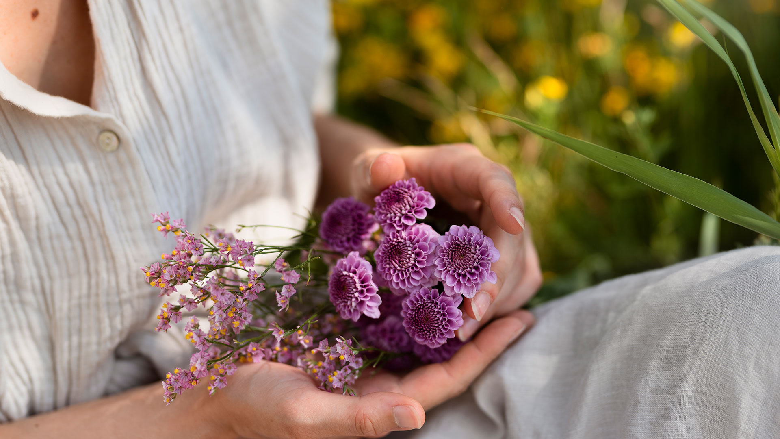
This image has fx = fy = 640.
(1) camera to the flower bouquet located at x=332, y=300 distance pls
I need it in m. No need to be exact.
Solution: The camera is 0.35 metres from the flower bouquet located at x=332, y=300.
